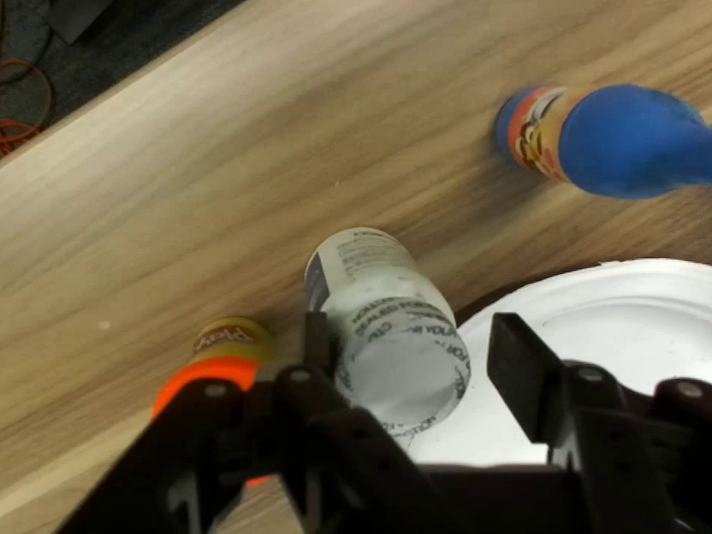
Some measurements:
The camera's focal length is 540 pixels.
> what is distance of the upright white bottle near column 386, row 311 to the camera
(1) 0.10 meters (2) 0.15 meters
2
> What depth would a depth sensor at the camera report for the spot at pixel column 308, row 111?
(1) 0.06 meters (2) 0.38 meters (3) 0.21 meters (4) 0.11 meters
3
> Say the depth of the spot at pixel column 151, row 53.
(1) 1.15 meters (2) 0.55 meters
1
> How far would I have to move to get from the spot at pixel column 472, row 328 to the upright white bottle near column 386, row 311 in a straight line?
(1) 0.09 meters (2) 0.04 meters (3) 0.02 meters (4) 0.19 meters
1
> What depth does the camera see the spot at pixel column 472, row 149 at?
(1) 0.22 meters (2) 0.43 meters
1
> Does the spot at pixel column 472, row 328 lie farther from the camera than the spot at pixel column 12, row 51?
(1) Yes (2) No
2
